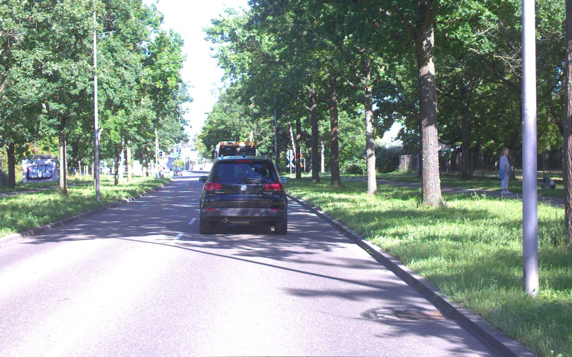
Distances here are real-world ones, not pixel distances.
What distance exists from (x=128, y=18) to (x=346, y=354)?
128ft

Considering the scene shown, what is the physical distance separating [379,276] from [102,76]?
2951 cm

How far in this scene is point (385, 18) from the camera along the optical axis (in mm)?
22926

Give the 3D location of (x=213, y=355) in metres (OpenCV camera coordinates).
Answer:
(-0.56, 1.42, 8.07)

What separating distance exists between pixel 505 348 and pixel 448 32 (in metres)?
19.5

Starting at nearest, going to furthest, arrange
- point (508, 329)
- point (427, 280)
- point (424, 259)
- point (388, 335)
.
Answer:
point (508, 329) → point (388, 335) → point (427, 280) → point (424, 259)

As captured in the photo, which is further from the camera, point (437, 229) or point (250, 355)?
point (437, 229)

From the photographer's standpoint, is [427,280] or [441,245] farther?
[441,245]

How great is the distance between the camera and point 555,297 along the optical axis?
32.6 ft

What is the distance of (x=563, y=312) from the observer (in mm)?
8533

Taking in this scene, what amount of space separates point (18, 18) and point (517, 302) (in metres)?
23.1

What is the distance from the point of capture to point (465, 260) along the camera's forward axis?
45.2 feet

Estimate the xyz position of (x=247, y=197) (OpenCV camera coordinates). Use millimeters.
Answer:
(-734, 441, 20266)

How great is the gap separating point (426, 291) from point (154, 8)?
43.6 meters

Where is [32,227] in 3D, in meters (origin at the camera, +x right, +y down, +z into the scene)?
(-5.76, 1.19, 23.31)

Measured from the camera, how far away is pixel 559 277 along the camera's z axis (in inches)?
454

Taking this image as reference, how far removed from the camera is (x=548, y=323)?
8.56 meters

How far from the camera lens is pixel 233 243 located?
63.5 feet

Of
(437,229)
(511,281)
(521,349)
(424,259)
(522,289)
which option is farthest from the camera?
(437,229)

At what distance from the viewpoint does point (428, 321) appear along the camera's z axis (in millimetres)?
10062

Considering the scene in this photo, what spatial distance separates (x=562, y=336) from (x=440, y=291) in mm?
3600

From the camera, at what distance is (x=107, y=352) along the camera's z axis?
827 centimetres
